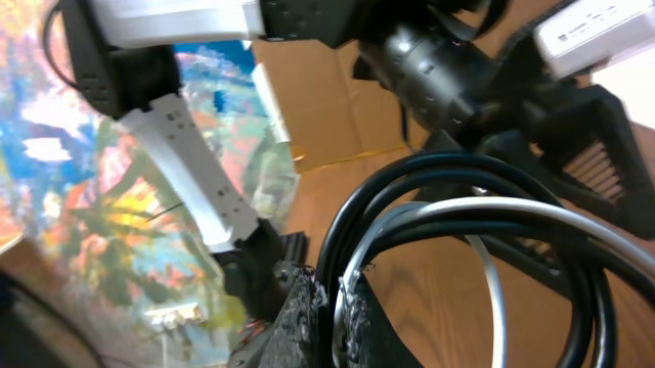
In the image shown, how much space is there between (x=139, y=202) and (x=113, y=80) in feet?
3.119

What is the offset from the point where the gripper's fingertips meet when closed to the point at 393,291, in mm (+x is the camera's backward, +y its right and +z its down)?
(-405, 104, 131)

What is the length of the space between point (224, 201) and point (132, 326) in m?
1.375

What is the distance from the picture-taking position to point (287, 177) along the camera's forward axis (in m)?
1.050

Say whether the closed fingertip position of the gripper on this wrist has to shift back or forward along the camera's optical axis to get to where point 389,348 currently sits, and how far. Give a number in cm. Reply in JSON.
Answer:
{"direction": "back", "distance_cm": 3.6}

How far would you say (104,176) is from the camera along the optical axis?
1108 mm

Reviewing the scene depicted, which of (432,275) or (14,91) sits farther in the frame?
(14,91)

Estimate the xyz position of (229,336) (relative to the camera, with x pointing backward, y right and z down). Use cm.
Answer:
(-139.8, -40.0, 65.6)

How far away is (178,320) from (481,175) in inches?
60.98

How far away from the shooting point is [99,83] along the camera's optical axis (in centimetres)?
31.5

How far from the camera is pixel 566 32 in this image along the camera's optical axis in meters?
0.134

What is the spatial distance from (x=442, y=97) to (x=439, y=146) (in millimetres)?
36

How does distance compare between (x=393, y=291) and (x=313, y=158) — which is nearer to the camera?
(x=393, y=291)

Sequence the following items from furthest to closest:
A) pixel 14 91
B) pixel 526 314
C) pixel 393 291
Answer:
pixel 14 91
pixel 393 291
pixel 526 314

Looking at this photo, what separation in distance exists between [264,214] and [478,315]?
2.616ft

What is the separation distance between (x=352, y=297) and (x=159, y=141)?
0.342m

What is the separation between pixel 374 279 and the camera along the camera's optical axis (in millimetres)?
533

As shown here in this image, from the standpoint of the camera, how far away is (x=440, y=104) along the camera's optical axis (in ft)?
0.627

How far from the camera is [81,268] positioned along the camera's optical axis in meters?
1.297

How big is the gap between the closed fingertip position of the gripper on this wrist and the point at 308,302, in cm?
1.9

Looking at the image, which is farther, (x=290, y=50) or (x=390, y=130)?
(x=390, y=130)

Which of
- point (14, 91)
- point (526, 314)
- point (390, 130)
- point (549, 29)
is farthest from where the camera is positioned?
point (14, 91)

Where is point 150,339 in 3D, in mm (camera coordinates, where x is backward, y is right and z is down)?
(-1447, -763, 696)

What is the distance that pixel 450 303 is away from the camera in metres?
0.452

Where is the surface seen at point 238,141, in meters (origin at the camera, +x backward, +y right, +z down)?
(-1.012, -0.260, -0.123)

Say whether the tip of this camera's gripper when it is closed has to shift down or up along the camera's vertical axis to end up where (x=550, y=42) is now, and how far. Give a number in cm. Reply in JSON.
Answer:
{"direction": "up", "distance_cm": 9.4}

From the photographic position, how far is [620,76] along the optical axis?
747mm
